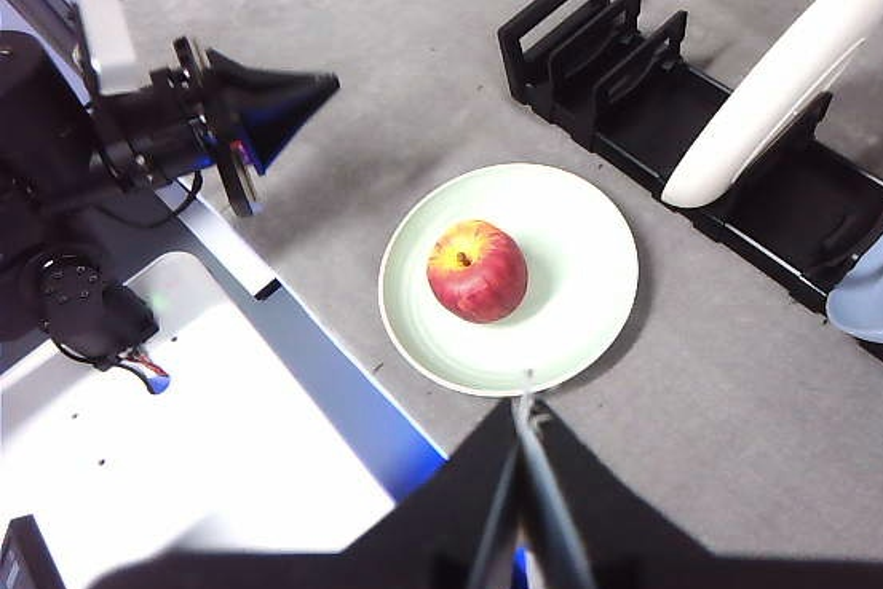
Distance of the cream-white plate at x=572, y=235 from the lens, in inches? 23 in, roughly.
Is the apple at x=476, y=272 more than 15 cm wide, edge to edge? No
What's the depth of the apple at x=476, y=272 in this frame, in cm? Close to 50 cm.
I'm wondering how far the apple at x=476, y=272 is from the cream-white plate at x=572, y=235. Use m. Estimated: 0.11 m.
